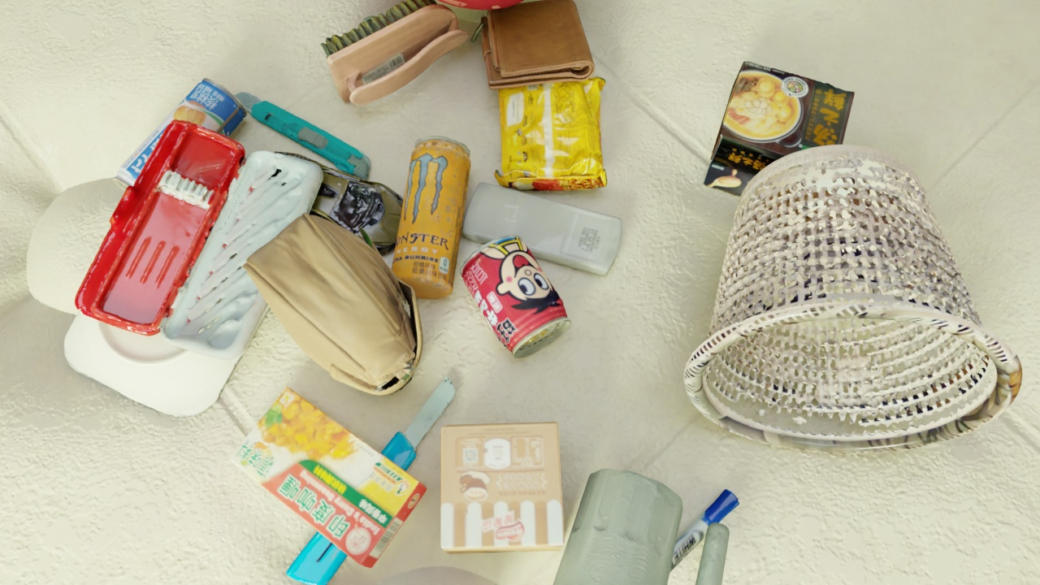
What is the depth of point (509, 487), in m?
0.562
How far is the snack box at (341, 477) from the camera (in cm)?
62.0
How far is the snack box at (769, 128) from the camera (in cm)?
73.3
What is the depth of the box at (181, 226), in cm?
66.7
